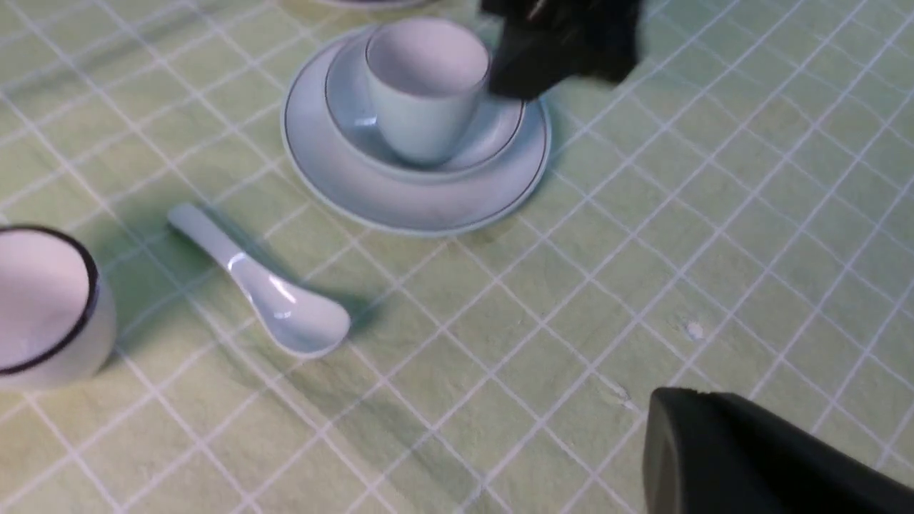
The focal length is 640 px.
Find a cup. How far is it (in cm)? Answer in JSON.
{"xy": [426, 56], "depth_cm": 39.4}
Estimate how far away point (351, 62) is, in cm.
43.0
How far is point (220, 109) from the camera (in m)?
0.440
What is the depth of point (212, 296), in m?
0.376
